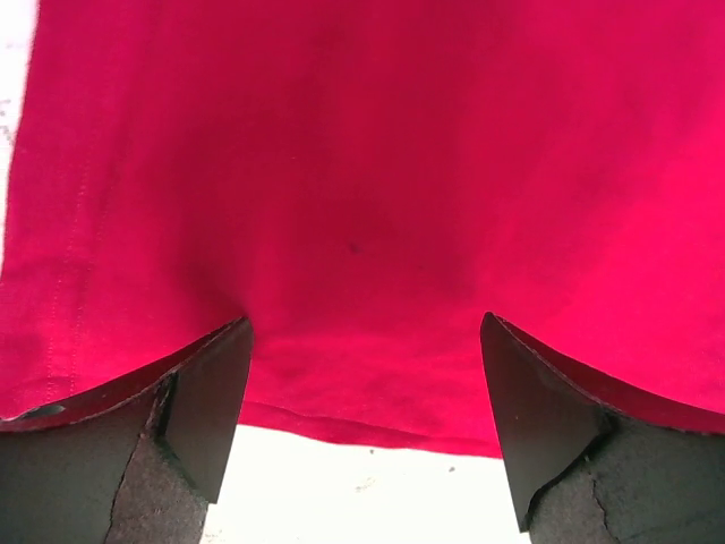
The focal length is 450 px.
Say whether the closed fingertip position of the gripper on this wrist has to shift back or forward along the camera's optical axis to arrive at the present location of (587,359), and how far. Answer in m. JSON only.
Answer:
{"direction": "forward", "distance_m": 0.036}

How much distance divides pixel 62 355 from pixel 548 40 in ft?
0.580

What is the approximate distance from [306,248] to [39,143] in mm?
75

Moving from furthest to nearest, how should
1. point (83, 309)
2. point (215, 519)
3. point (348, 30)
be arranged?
point (215, 519) → point (83, 309) → point (348, 30)

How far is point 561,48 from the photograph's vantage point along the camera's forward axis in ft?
0.397

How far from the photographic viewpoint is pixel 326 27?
11.0 cm

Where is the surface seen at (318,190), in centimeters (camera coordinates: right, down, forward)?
(-1.5, -2.4, 13.0)

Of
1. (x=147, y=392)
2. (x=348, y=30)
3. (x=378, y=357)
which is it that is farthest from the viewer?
(x=378, y=357)

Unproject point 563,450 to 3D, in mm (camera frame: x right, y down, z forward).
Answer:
(38, 35, 87)

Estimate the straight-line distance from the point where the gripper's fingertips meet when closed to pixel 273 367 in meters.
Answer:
0.038

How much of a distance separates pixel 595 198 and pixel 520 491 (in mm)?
95

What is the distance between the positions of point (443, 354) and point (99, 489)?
12.6 centimetres

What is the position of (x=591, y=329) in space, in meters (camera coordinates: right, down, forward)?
(0.090, 0.022, 0.177)

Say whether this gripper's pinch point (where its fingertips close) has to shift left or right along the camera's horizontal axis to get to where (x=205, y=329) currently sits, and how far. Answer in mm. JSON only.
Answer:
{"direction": "left", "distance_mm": 53}

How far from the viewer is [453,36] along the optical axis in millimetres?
116

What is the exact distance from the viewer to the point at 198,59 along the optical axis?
10.9cm

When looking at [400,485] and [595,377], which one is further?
[400,485]

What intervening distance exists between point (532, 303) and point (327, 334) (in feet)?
0.252

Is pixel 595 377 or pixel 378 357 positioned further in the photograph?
pixel 378 357

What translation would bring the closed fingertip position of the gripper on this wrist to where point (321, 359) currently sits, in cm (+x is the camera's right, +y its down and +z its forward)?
(-1.6, 1.3, 1.3)

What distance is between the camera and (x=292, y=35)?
109 mm

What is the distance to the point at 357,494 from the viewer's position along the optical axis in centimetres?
21.1

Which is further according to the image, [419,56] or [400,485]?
[400,485]

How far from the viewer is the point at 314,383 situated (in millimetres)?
168

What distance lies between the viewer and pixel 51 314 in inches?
5.40

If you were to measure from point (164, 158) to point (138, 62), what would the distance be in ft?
0.077

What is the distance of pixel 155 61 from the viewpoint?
10.7cm
